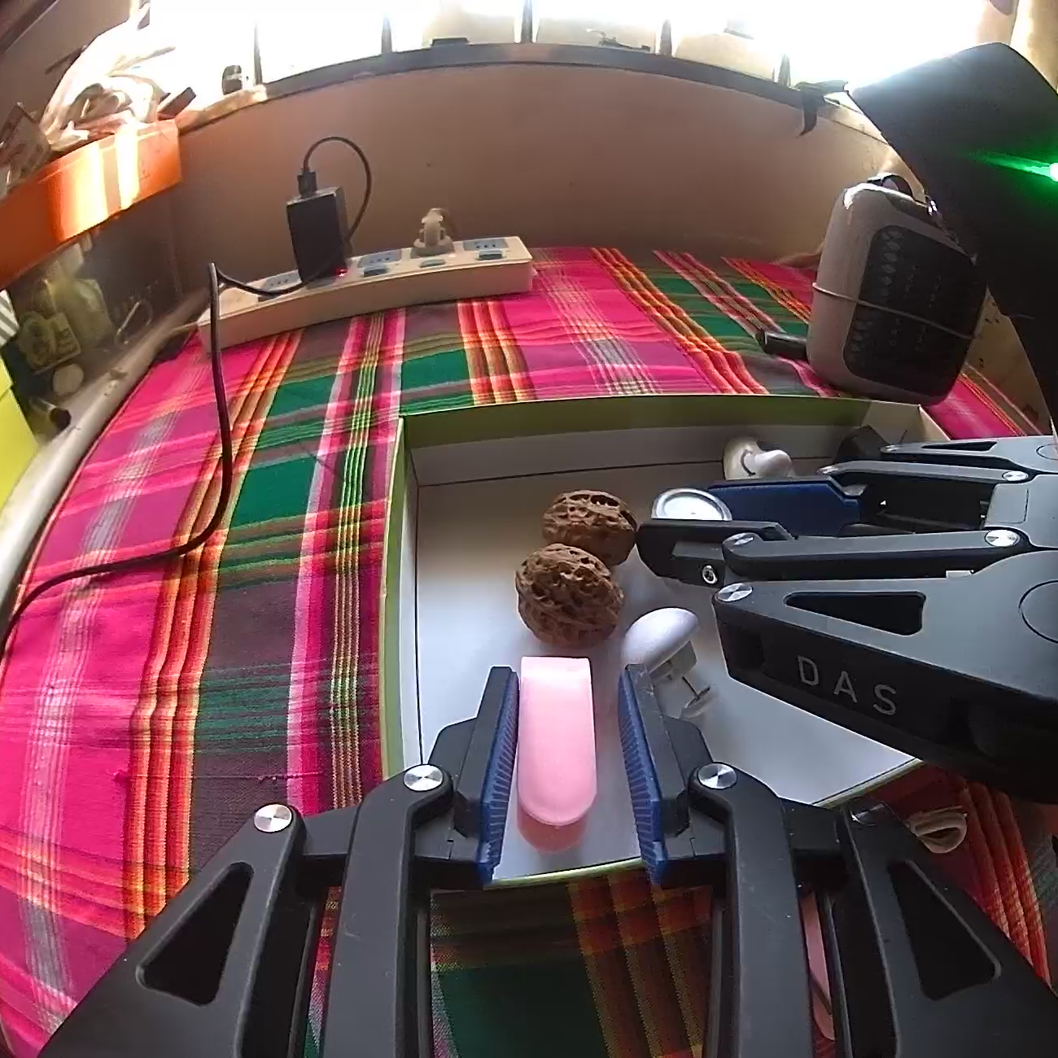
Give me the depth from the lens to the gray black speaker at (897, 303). From the lens, the gray black speaker at (897, 303) is about 21 centimetres away.
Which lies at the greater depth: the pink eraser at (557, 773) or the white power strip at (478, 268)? In terms of distance to the camera, between the pink eraser at (557, 773) and the white power strip at (478, 268) the larger belongs to the white power strip.
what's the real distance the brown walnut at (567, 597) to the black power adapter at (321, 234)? distance from the brown walnut at (567, 597) to the black power adapter at (321, 234) is roughly 32 centimetres
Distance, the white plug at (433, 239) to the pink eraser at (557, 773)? Measured in 3D, the distance from the white plug at (433, 239) to the pink eraser at (557, 773) is 36 centimetres.
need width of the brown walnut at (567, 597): To grasp the brown walnut at (567, 597), the gripper must open about 3 centimetres.
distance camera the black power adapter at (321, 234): From the look of it, the black power adapter at (321, 234) is 27 centimetres from the camera.
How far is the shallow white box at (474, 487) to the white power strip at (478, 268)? The shallow white box at (474, 487) and the white power strip at (478, 268) sit about 20 centimetres from each other.
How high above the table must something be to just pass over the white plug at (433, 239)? The top of the white plug at (433, 239) is 5 centimetres above the table.
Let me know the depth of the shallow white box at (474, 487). From where the picture was taken, the shallow white box at (474, 487) is about 19 centimetres away.
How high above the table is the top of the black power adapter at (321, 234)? The top of the black power adapter at (321, 234) is 10 centimetres above the table.
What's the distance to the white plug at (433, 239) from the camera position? The depth at the white plug at (433, 239) is 31 centimetres.
